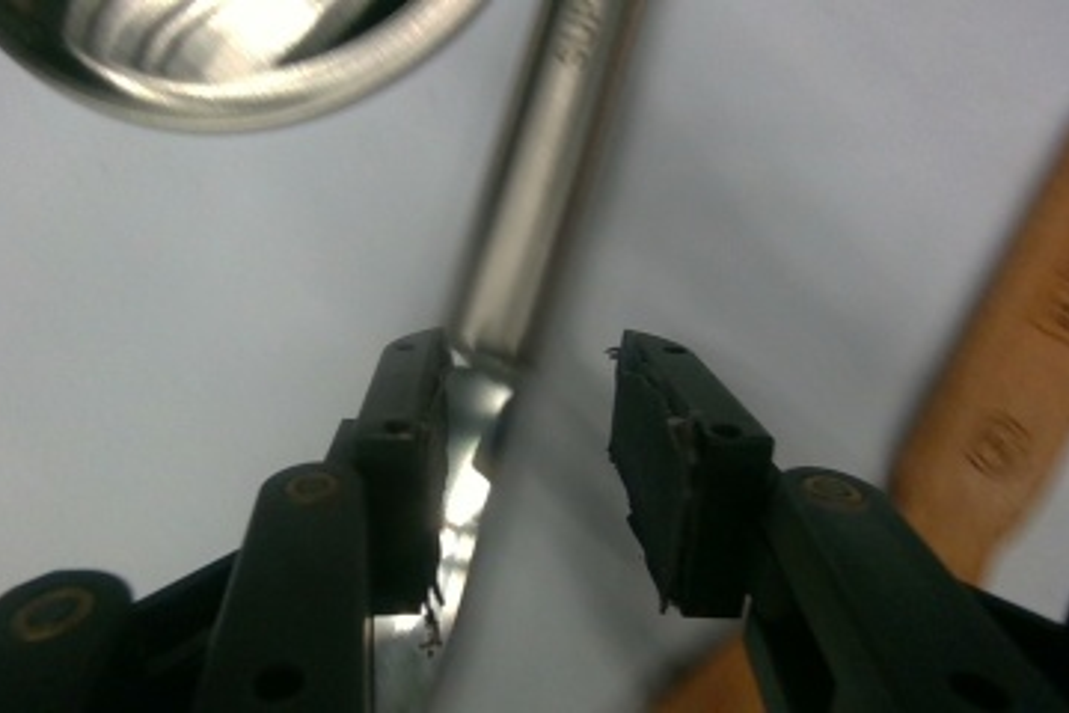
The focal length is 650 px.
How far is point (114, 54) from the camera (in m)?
0.14
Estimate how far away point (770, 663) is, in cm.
6.9
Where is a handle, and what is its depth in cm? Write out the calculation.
Position in the image: (580, 43)
Edges: (496, 161), (584, 190)
Span in the image = sqrt((584 - 496)**2 + (190 - 161)**2) = 93 px
True span ~ 2.0 cm
Depth = focal length * true span / span in the image = 650 * 2.0 / 93 = 14.0 cm
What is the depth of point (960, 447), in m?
0.13
